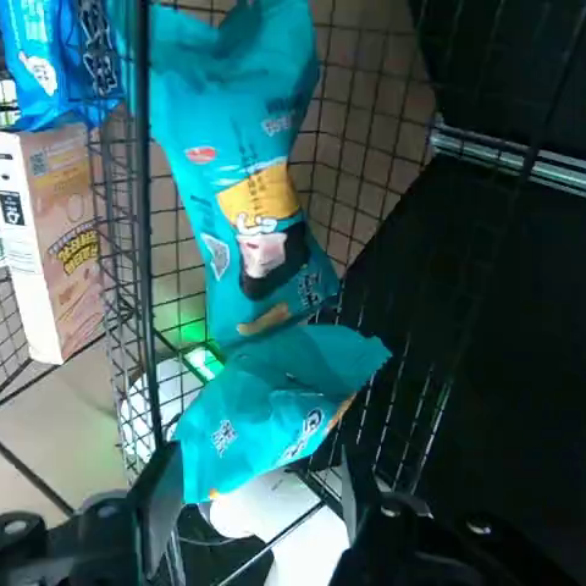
the cyan chips packet grasp width:
5 centimeters.
